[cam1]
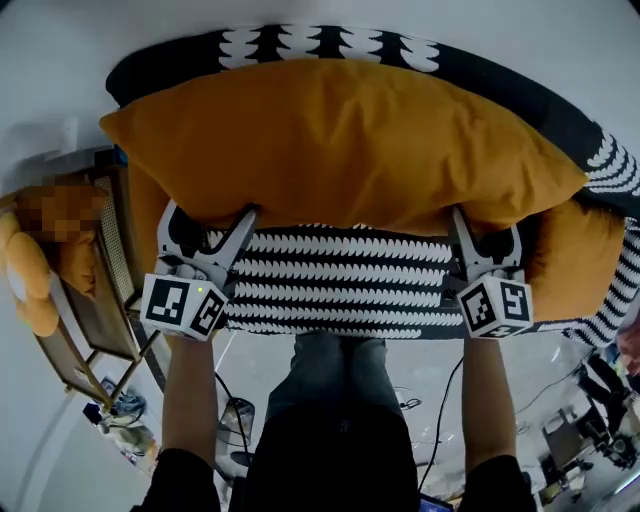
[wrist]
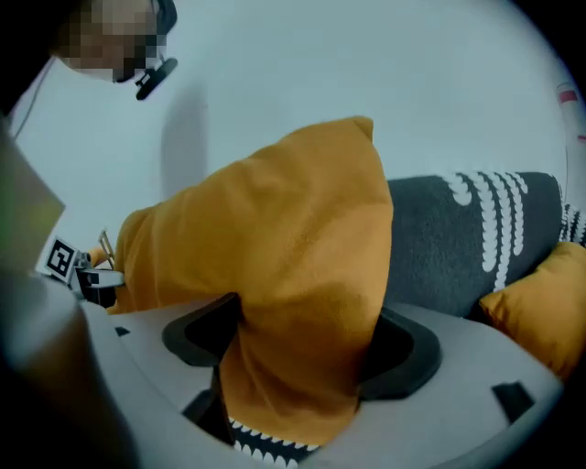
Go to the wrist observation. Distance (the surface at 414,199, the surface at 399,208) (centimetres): 2.7
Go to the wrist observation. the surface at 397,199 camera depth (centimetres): 16.3
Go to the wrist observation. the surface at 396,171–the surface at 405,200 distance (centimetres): 5.7
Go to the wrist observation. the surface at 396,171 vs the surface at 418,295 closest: surface at 418,295
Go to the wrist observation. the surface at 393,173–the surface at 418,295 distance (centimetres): 19.0
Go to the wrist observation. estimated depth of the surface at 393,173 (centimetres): 18.3
